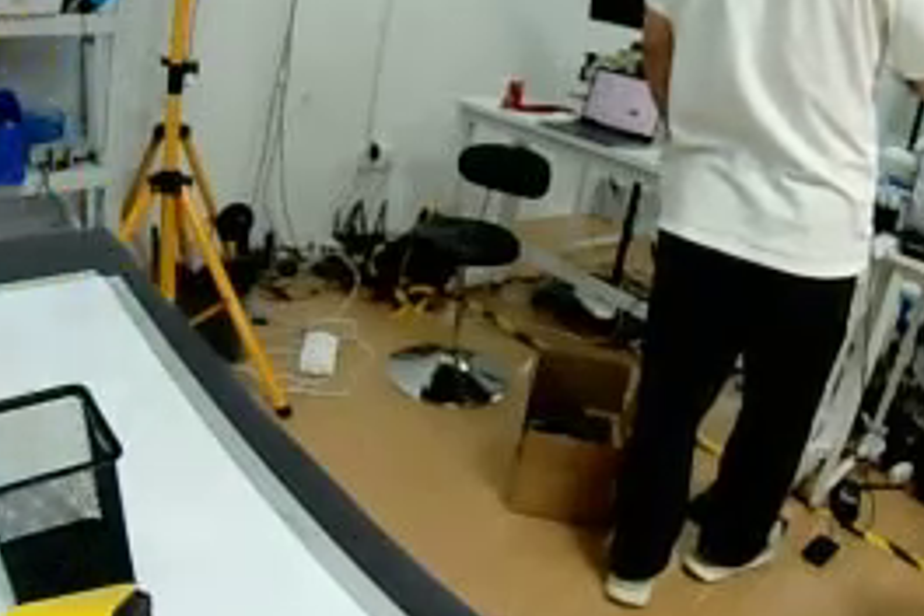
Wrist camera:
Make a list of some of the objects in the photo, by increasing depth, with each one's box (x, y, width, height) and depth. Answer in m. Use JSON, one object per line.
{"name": "cardboard box", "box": [504, 346, 130, 179], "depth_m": 1.635}
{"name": "black office chair", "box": [388, 144, 162, 262], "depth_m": 2.181}
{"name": "laptop", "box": [574, 70, 84, 74], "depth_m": 2.381}

